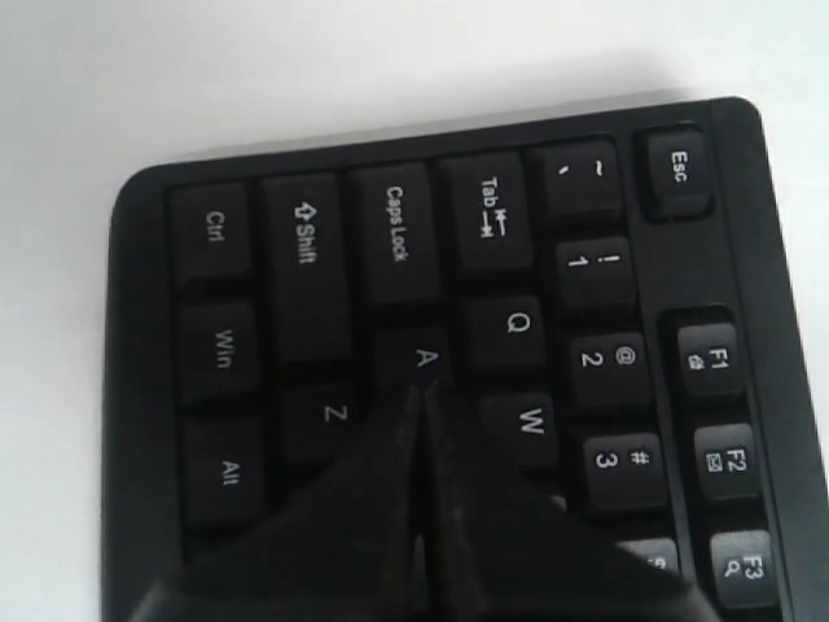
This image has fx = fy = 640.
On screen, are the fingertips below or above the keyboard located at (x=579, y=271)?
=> below
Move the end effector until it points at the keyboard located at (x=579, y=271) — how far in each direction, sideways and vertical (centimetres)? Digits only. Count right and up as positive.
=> 3.2, 3.2
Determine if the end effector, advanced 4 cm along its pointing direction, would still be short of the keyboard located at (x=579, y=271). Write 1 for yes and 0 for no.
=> 0
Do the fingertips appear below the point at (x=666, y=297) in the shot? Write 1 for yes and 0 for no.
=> 1
